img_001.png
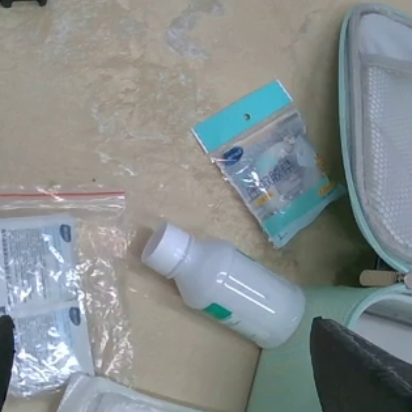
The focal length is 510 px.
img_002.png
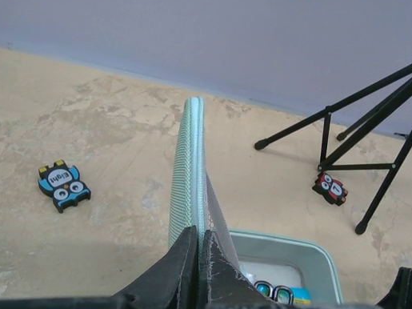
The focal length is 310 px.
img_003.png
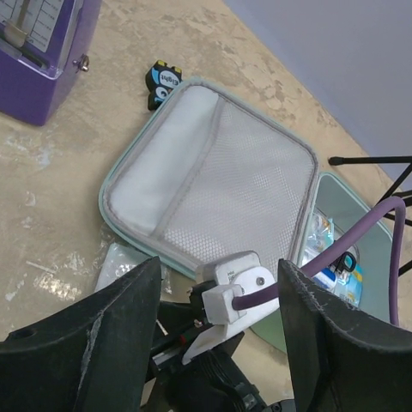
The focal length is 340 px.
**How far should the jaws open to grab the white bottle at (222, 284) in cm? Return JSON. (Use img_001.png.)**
{"estimate_cm": 4.0}

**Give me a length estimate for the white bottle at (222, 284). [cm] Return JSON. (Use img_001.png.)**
{"estimate_cm": 10.4}

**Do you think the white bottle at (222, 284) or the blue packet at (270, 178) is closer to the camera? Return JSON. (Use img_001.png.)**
{"estimate": "white bottle"}

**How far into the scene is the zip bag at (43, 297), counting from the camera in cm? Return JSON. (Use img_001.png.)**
{"estimate_cm": 28.8}

